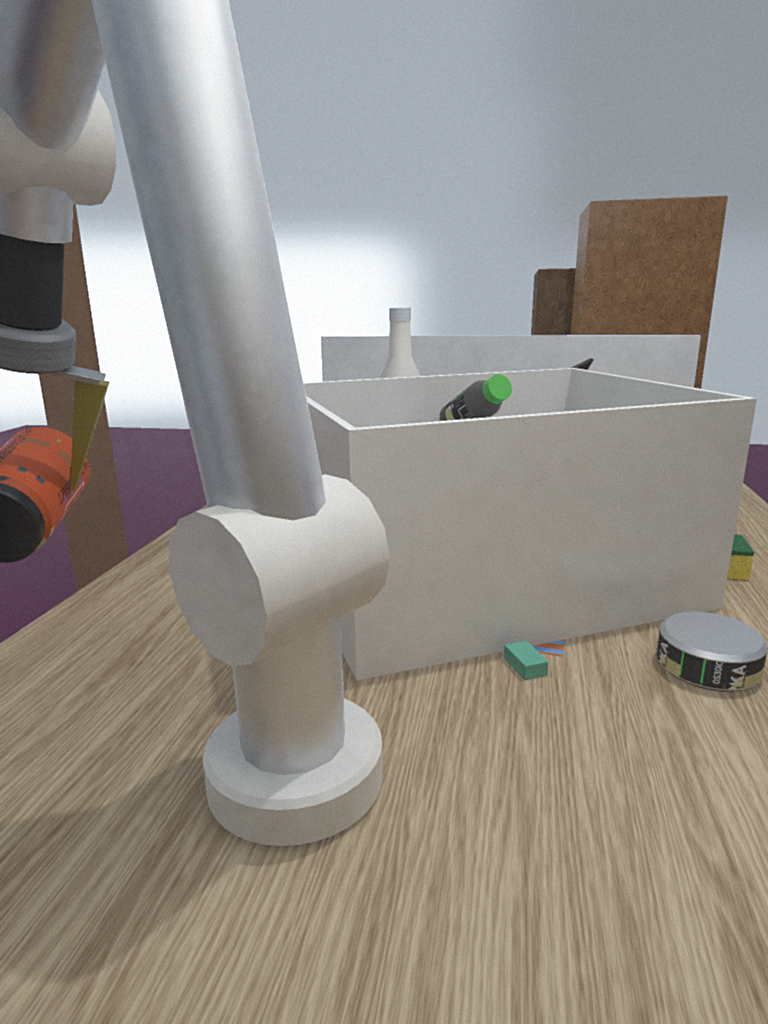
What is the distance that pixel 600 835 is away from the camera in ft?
1.315

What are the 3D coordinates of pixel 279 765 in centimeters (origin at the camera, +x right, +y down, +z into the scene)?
(-6.5, 15.7, 40.4)

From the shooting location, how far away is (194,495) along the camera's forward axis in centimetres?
384.7

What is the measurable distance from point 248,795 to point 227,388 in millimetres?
239

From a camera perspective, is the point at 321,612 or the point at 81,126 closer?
the point at 321,612

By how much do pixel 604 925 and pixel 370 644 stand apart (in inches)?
10.69

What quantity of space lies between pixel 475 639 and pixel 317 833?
24.8 cm

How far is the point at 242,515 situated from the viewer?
0.351 metres

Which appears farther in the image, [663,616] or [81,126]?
[663,616]

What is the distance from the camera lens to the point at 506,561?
578 millimetres

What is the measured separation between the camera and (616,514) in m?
0.602

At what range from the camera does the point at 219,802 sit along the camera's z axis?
15.81 inches

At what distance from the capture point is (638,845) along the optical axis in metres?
0.393

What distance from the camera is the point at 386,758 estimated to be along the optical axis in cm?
47.0

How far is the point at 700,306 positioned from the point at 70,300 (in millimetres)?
2092

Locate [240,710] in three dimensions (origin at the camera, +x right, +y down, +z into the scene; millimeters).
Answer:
(-90, 125, 408)

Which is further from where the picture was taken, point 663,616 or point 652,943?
point 663,616
